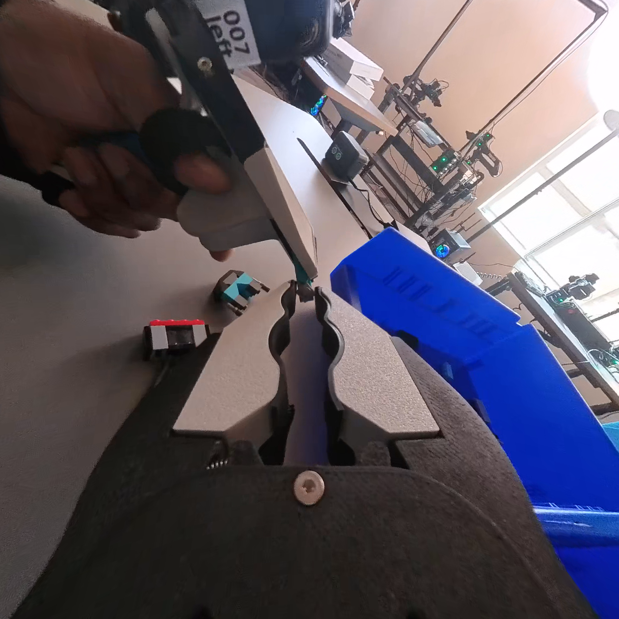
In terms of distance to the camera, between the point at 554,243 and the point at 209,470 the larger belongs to the point at 554,243.
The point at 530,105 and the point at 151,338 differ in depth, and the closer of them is the point at 151,338.
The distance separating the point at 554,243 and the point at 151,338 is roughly 4.03m.
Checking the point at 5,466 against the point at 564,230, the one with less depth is the point at 5,466.
